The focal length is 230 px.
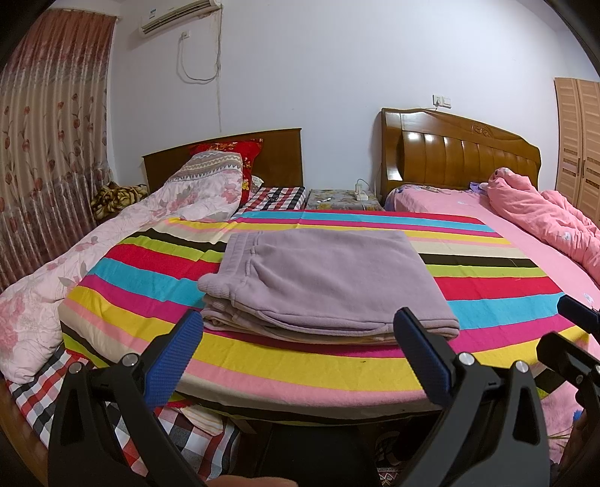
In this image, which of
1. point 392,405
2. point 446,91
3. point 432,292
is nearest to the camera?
point 392,405

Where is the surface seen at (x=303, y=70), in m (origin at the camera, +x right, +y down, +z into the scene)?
(0.033, -1.316, 1.379)

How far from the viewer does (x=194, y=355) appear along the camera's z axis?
0.787ft

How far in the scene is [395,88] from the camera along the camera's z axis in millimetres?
1350

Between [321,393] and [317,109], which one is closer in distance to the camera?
[321,393]

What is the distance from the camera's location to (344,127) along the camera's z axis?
1.551 meters

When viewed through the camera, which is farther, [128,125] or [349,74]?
[128,125]

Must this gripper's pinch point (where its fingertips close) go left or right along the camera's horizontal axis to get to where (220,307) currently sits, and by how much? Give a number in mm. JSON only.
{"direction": "left", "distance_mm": 97}

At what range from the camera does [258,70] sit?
1.396 meters

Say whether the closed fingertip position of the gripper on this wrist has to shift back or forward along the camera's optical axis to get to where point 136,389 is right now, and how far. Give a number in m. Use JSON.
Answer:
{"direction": "back", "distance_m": 0.081}

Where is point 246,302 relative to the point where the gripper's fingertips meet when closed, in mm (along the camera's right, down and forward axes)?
(-59, 30, 127)

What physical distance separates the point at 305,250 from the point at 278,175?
1496 millimetres

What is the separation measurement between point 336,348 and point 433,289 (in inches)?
5.94

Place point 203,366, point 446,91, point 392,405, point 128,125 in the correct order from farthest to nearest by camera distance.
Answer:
point 128,125 > point 446,91 > point 203,366 > point 392,405

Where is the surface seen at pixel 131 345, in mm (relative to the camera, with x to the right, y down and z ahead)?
(-244, 144, 250)

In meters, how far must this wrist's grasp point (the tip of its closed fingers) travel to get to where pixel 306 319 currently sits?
0.122

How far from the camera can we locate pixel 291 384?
0.705ft

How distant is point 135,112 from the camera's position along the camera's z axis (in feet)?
5.117

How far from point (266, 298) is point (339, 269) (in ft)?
0.364

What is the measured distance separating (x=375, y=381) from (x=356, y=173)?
1690 millimetres

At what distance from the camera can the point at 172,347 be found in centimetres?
7.8

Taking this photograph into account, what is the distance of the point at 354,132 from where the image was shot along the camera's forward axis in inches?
61.36

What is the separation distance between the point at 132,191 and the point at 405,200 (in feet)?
7.182

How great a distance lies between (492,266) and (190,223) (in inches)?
31.94

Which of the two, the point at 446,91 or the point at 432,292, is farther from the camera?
the point at 446,91

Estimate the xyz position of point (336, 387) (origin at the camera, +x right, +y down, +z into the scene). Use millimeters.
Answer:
(40, 149, 209)

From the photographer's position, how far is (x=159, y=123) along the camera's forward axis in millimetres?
1621
